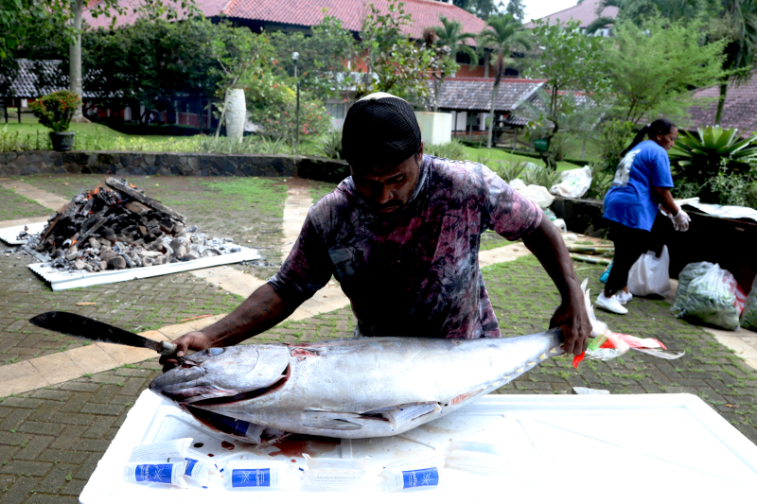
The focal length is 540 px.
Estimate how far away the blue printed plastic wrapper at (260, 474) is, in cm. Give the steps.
Edge pixels: (223, 474), (288, 474)
Physical size ≈ 17.8 cm
Apparent size = 288 − 223 = 65 px
Depth = focal length × physical size / apparent size = 540 × 17.8 / 65 = 147.9 cm
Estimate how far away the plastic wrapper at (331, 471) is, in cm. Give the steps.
Edge pixels: (304, 469), (365, 473)
Physical size ≈ 17.0 cm
Apparent size = √((365 − 304)² + (473 − 469)²) = 61 px
Depth = focal length × physical size / apparent size = 540 × 17.0 / 61 = 150.5 cm
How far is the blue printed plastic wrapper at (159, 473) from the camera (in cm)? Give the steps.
Edge pixels: (124, 469), (183, 474)
Physical size ≈ 16.2 cm
Apparent size = √((183 − 124)² + (474 − 469)²) = 59 px
Depth = focal length × physical size / apparent size = 540 × 16.2 / 59 = 148.3 cm
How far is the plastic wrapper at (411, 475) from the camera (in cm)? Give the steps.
Edge pixels: (379, 475), (443, 464)
Physical size ≈ 18.2 cm
Apparent size = √((443 − 379)² + (475 − 464)²) = 65 px
Depth = focal length × physical size / apparent size = 540 × 18.2 / 65 = 151.2 cm
